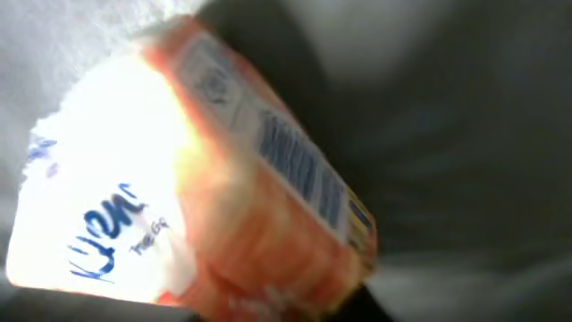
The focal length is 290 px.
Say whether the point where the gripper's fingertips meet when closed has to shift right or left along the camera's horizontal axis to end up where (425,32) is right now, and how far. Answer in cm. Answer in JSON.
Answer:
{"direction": "right", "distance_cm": 3.8}

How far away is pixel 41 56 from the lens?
0.306ft

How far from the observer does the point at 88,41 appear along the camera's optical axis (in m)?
0.089

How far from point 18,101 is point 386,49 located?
126 mm

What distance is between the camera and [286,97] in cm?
8.9

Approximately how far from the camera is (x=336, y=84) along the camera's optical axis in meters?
0.086

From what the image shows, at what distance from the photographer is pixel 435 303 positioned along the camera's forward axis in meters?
0.106

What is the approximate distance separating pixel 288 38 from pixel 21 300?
14.6 cm

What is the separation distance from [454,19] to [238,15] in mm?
58

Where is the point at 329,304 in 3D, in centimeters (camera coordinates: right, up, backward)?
(0.9, -3.0, -6.0)

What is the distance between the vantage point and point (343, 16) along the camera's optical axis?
0.078 meters

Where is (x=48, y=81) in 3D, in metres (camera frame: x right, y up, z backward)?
(-0.081, 0.027, -0.098)

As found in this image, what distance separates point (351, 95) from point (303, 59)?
1.8 cm

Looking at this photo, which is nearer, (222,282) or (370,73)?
(222,282)

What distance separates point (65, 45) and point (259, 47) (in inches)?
2.46

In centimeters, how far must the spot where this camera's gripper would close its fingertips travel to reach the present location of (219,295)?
4.1

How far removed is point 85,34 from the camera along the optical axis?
88 millimetres

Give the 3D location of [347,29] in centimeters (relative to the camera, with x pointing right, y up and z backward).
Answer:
(1.6, 3.6, -8.0)

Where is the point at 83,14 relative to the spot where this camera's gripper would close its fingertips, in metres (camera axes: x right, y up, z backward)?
(-0.060, 0.077, 0.010)

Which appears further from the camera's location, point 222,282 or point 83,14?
point 83,14

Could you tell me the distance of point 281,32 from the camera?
0.269ft

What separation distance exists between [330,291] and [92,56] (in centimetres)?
9.9

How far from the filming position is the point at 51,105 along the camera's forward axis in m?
0.102
